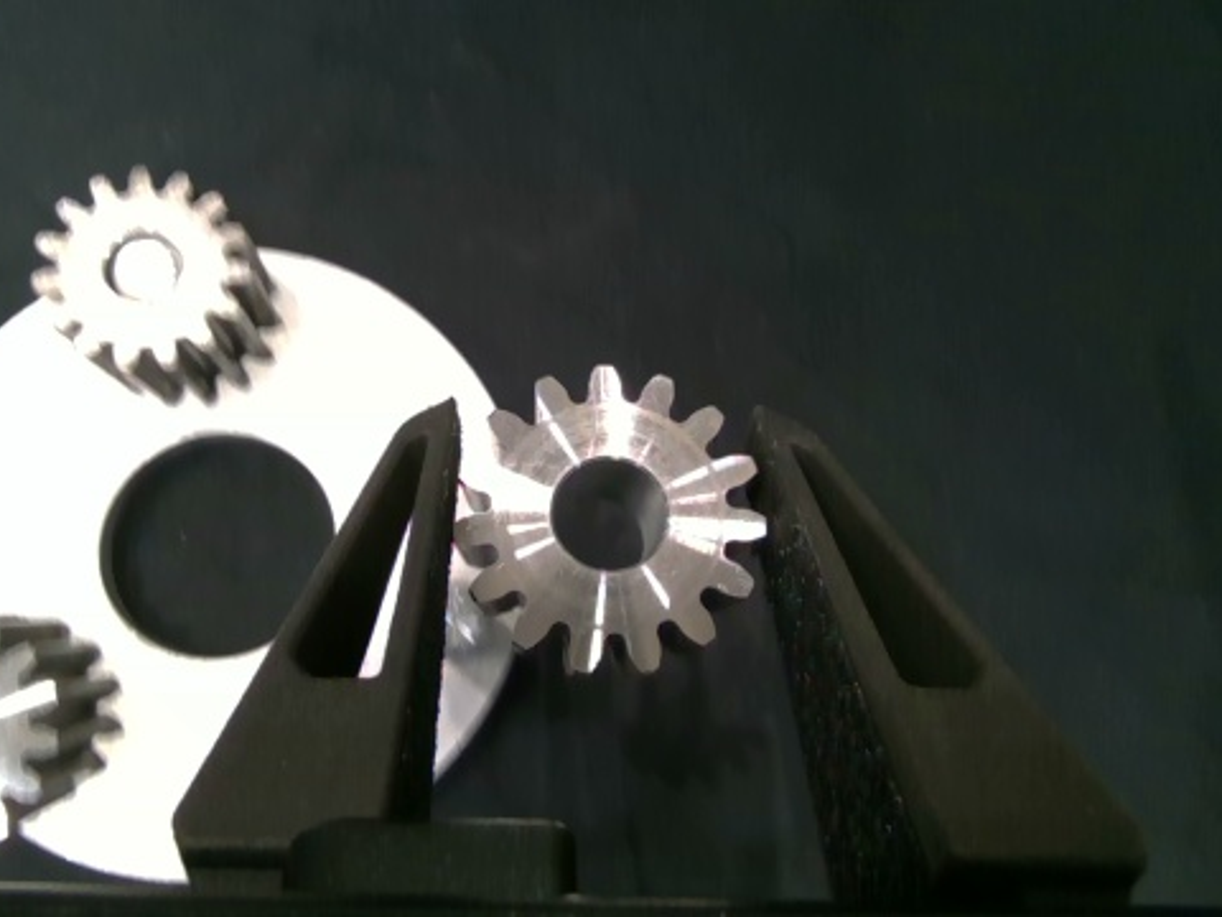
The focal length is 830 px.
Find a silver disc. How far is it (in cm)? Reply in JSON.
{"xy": [36, 436], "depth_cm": 18.1}
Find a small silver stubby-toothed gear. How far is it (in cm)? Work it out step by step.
Pixel: (602, 457)
Endpoints: (570, 669), (658, 378)
Size in the image = √((658 − 570)² + (669 − 378)²) = 304 px
Actual size ≈ 4.2 cm
Depth = focal length × actual size ÷ size in the image = 830 × 4.2 ÷ 304 = 11.5 cm
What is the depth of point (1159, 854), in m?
0.20
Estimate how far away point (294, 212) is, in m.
0.20
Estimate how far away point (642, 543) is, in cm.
11.8
